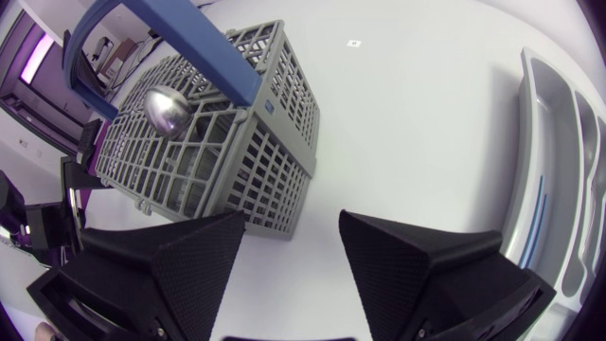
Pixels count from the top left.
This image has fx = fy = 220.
the spot at (334, 272) or the spot at (352, 224) nearer to camera
Answer in a sentence.

Between the spot at (334, 272) and the spot at (352, 224), the one that comes first in depth is the spot at (352, 224).

What's the z-distance of the spot at (379, 172) from the camera? Answer in a sentence.

The distance between the lens and the spot at (379, 172) is 0.185 metres.

Next: the spot at (295, 306) or the spot at (420, 110), which is closer to the camera? Answer in a sentence.

Comparing the spot at (295, 306) and the spot at (420, 110), the smaller distance from the camera belongs to the spot at (295, 306).

I need the actual distance from the spot at (134, 157) to the spot at (295, 306), not the on-screen one. Answer in a sentence.

The spot at (295, 306) lies at a distance from the spot at (134, 157) of about 0.186 metres.

Please estimate how far the spot at (352, 224) lies from the spot at (301, 129). Answer in a sentence.

The distance separating the spot at (352, 224) and the spot at (301, 129) is roughly 0.100 metres.

So how far is the spot at (420, 110) from the spot at (334, 272)? Answer in a sentence.

The real-world distance between the spot at (420, 110) and the spot at (334, 272) is approximately 0.178 metres.

Check whether the distance from the camera to the spot at (301, 129) exceeds 0.1 metres.

yep

